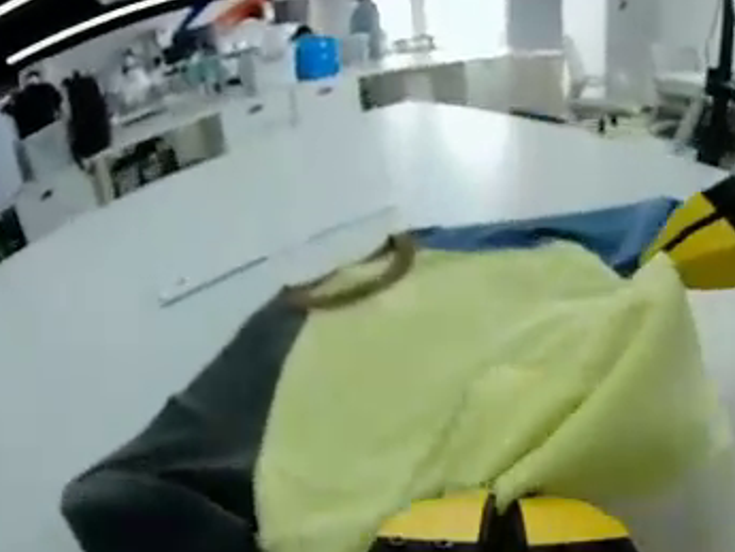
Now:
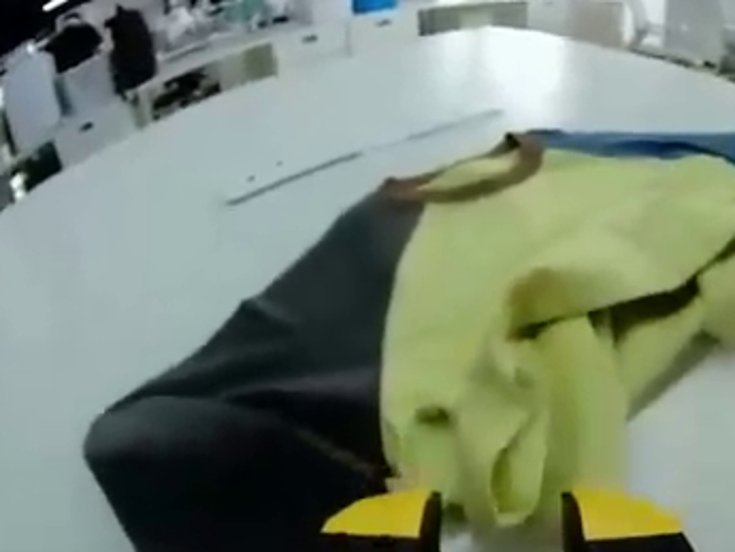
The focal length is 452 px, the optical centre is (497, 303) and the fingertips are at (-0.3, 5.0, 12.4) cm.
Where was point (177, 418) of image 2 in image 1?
[126, 488]
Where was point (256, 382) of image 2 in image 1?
[178, 462]
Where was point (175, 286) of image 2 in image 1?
[122, 378]
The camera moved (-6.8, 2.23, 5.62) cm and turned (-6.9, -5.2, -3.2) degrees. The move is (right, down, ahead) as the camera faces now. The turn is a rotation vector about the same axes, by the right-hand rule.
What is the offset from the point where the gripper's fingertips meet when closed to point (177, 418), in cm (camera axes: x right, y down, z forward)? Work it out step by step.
Same point in image 1: (126, 488)
Lens distortion: too large to triangulate
Depth ≈ 13.4 cm
Right of the camera ≈ -11.9 cm
Down from the camera ≈ 4.3 cm
Offset = (right, down, depth) − fingertips = (-11.9, 4.3, 13.4) − (-0.3, 5.0, 12.4) = (-11.6, -0.7, 1.0) cm
Is that point where the fingertips would close? no
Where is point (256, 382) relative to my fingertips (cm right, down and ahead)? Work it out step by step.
Same point in image 1: (178, 462)
Lens distortion: too large to triangulate
Depth ≈ 17.6 cm
Right of the camera ≈ -10.5 cm
Down from the camera ≈ 3.5 cm
Offset = (right, down, depth) − fingertips = (-10.5, 3.5, 17.6) − (-0.3, 5.0, 12.4) = (-10.2, -1.5, 5.2) cm
Is that point where the fingertips would close? no
